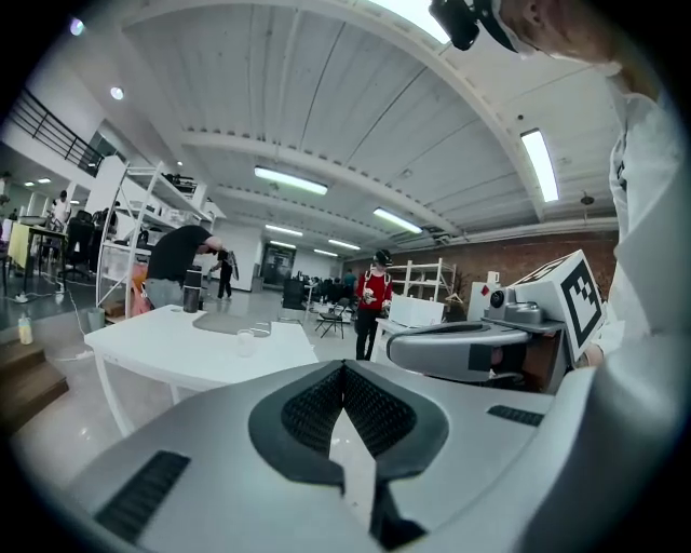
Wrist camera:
Query: Find any cup and give the pixel. (Use "none" if it's out of view.)
Result: [246, 342]
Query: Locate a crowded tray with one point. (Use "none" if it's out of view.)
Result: none
